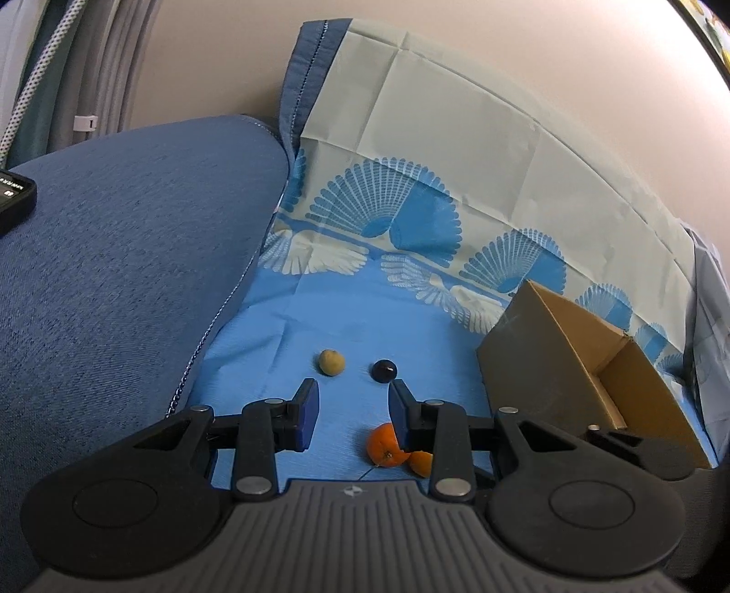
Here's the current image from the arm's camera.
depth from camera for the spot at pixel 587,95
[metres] roughly 0.589 m
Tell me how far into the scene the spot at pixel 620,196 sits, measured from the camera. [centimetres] roughly 58.2 cm
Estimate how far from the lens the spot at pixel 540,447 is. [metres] roughly 0.078 m
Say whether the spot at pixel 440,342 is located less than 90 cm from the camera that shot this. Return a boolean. true
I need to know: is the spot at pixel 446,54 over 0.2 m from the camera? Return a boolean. true
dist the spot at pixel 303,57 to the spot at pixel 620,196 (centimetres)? roughly 73.2 cm
